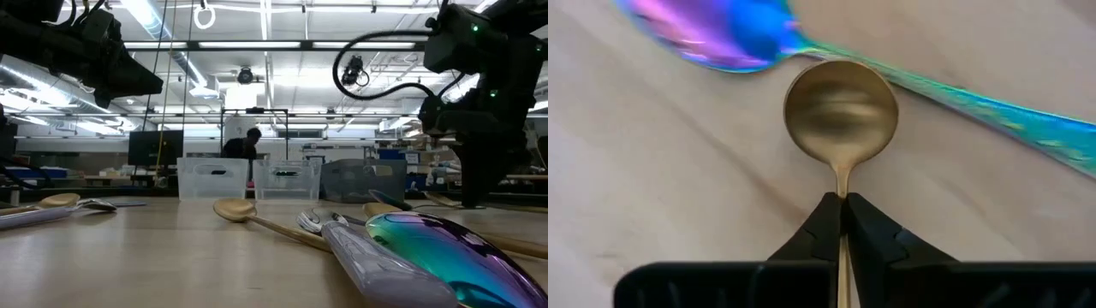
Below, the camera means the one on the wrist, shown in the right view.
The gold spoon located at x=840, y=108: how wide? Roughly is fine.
0.04 m.
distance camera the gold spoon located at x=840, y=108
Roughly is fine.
0.10 m.
